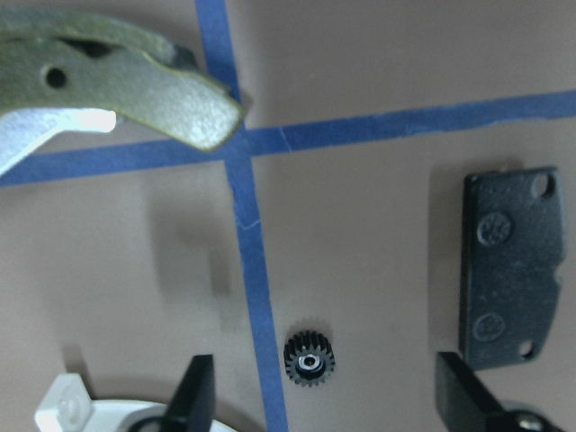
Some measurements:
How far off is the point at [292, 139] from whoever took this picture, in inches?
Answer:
Somewhere near 6.2 inches.
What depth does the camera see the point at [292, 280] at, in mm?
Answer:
The point at [292, 280] sits about 177 millimetres away.
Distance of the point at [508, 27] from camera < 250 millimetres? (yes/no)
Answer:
Yes.
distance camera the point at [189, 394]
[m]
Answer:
Maybe 0.121 metres.
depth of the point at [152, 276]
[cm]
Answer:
Looks like 17.2 centimetres.
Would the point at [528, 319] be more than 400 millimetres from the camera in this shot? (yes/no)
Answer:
No.
